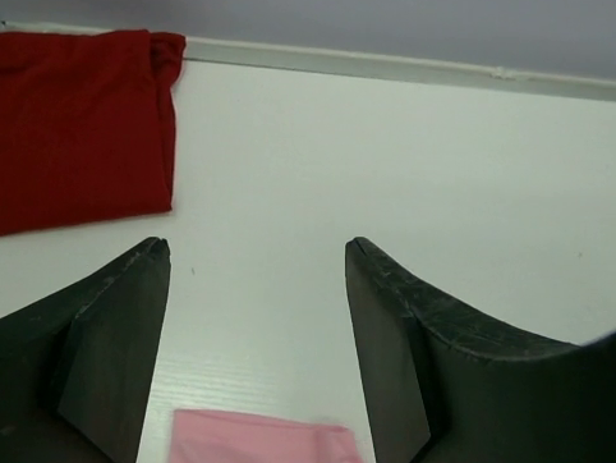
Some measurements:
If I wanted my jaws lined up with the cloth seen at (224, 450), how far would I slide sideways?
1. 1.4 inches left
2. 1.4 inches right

1. 1.4 inches left

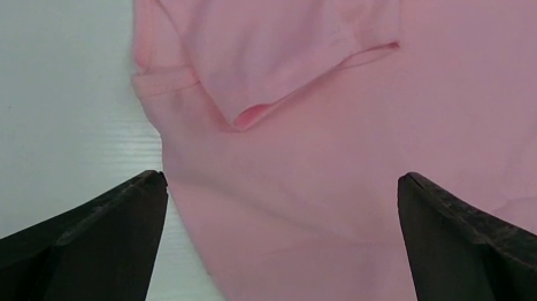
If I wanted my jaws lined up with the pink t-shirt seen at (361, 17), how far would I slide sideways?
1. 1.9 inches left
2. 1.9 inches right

2. 1.9 inches right

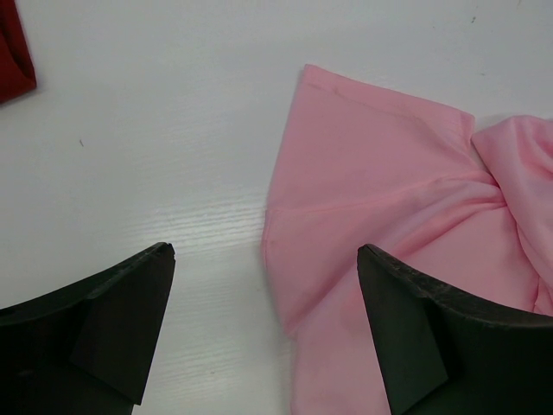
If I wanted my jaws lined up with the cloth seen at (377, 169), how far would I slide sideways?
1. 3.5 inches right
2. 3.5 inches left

1. 3.5 inches right

